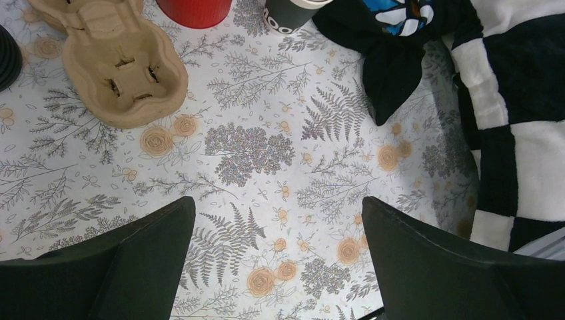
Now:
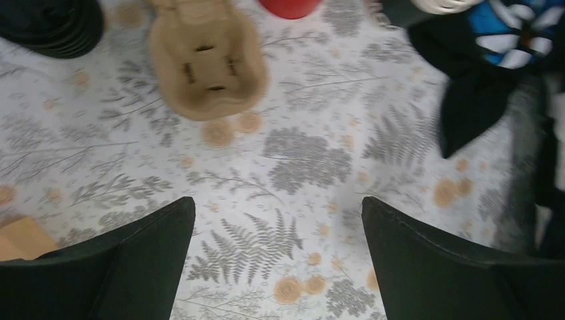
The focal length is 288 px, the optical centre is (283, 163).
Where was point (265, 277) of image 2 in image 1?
[235, 273]
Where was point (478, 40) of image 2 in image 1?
[377, 17]
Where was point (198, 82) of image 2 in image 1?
[124, 94]
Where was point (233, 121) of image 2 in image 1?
[170, 128]
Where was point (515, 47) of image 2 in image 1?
[407, 17]
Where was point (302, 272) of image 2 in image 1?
[271, 260]
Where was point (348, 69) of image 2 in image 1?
[269, 63]
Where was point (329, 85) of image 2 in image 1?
[254, 79]
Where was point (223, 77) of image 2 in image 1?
[148, 86]
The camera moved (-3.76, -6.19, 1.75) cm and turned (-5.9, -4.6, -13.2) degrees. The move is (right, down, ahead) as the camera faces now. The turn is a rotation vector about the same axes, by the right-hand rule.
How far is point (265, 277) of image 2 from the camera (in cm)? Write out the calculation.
Same point in image 1: (235, 273)
Lens distortion: small
Corrected for the turn = (235, 273) rotated by (5.9, 4.6, 13.2) degrees = (240, 229)
Shift in y = 229 − 277 = -48 px
Pixels from centre = 229 − 163 = 66 px
Depth = (focal length × move down − pixels from centre × move ahead) / shift = (288 × (-6.19) − 66 × 1.75) / (-48) = (-1782.72 − 115.5) / (-48) = -1898.22 / (-48) = 39.5 cm
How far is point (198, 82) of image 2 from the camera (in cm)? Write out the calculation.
Same point in image 1: (124, 94)
Lens distortion: small
Corrected for the turn = (124, 94) rotated by (5.9, 4.6, 13.2) degrees = (171, 33)
Shift in y = 33 − 82 = -49 px
Pixels from centre = 33 − 163 = -130 px
Depth = (focal length × move down − pixels from centre × move ahead) / shift = (288 × (-6.19) − (-130) × 1.75) / (-49) = (-1782.72 − (-227.5)) / (-49) = -1555.22 / (-49) = 31.7 cm
